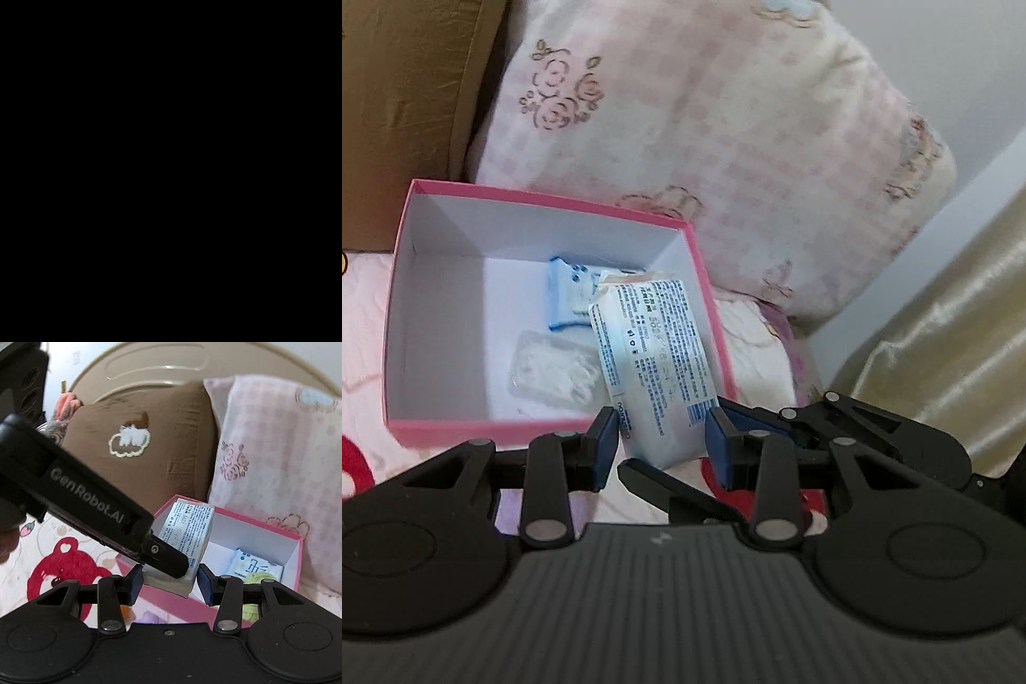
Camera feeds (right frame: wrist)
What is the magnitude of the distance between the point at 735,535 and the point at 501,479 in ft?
0.196

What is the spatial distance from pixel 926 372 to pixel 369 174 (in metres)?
0.866

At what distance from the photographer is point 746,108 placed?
31.2cm

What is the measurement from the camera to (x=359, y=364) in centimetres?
26.2

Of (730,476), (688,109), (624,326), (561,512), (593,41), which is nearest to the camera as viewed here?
(561,512)

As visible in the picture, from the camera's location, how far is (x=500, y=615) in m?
0.041

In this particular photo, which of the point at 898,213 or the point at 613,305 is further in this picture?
the point at 898,213

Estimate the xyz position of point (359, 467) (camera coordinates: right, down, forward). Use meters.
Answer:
(-0.270, 0.110, 0.233)

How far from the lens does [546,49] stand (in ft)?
0.753

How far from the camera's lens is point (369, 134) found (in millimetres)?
197

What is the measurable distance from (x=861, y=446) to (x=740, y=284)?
439 millimetres

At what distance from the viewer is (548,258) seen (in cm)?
40.3

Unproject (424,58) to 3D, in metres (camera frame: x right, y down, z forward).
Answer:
(-0.186, -0.207, 0.182)

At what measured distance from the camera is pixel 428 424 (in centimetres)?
19.8

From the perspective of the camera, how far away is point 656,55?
24.8 cm

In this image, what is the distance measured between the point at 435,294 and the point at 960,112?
0.874 m

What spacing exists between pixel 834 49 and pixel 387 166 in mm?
409

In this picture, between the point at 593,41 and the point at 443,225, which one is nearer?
the point at 593,41

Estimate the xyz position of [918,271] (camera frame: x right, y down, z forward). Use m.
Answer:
(0.554, -0.158, 0.793)

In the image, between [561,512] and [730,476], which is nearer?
[561,512]

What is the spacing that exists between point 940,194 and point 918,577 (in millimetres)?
600

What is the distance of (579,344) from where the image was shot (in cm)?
38.6

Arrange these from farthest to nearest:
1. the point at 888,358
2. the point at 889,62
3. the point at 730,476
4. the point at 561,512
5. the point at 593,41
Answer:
the point at 888,358
the point at 889,62
the point at 593,41
the point at 730,476
the point at 561,512
